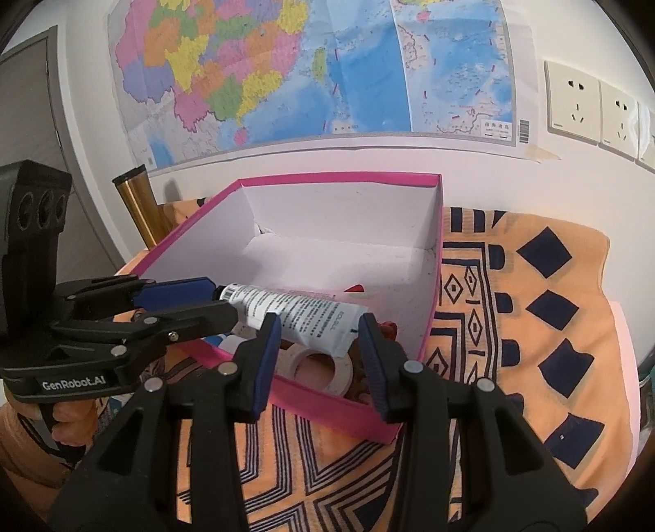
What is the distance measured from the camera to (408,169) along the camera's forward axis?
0.966 ft

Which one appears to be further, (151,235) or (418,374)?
(151,235)

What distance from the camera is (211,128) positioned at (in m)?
0.394

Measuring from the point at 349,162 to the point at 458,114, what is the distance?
16.2cm

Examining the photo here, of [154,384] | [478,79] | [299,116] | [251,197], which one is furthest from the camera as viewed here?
[251,197]

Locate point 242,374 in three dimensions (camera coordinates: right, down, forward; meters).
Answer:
(-0.025, 0.039, 0.075)

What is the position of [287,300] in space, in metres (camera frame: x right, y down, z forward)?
(-0.017, 0.024, 0.138)

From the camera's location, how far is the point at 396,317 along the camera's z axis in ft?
0.797

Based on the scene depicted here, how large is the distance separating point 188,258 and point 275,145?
0.702 ft

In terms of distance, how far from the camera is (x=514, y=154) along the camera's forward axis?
0.209m

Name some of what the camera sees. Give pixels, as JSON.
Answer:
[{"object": "tape roll", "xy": [315, 364]}, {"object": "orange patterned cloth", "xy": [532, 327]}]

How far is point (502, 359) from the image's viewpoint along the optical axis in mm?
172

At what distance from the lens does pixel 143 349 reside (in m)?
0.080

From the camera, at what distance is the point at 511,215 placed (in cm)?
23.7

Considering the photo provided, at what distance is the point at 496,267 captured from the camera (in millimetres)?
255

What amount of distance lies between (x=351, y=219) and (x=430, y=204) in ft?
0.352

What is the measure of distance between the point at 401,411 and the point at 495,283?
261 mm

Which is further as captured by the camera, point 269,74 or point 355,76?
point 269,74
